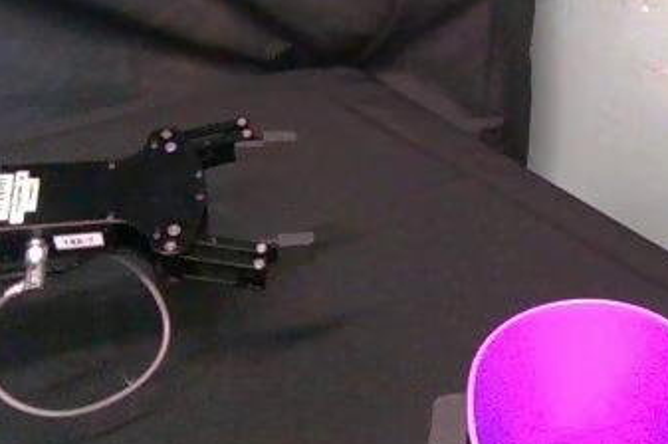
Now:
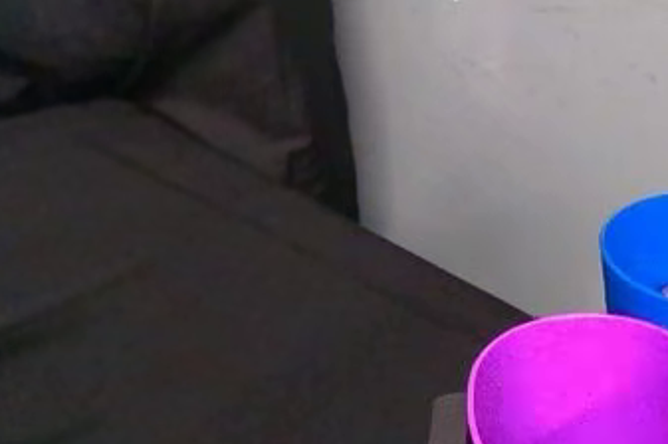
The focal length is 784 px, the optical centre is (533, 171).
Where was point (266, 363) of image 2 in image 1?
[505, 286]
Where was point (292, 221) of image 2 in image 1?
[511, 181]
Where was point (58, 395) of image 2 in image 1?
[350, 286]
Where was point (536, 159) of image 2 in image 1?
out of view
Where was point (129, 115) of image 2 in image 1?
[364, 82]
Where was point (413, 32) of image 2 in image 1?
[598, 36]
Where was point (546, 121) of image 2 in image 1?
out of view
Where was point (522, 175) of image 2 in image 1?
out of view
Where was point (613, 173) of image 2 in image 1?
out of view
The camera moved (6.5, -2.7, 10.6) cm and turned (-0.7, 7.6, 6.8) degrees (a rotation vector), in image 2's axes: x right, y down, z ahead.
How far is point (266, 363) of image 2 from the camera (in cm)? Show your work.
Match in image 1: (505, 286)
Lens distortion: small
Corrected for the turn = (505, 286) rotated by (0.7, -7.6, -6.8) degrees = (414, 286)
Parallax in x = 414 - 266 = 148 px
Pixels from centre = 414 - 533 = -119 px
Depth = (focal length × move right - pixels from centre × move ahead) / parallax = (784 × 6.5 - (-119) × 10.6) / 148 = (5096 - (-1261.4)) / 148 = 6357.4 / 148 = 43.0 cm
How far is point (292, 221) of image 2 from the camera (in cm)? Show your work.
Match in image 1: (511, 181)
Lens distortion: small
Corrected for the turn = (511, 181) rotated by (0.7, -7.6, -6.8) degrees = (407, 180)
Parallax in x = 407 - 292 = 115 px
Pixels from centre = 407 - 533 = -126 px
Depth = (focal length × move right - pixels from centre × move ahead) / parallax = (784 × 6.5 - (-126) × 10.6) / 115 = (5096 - (-1335.6)) / 115 = 6431.6 / 115 = 55.9 cm
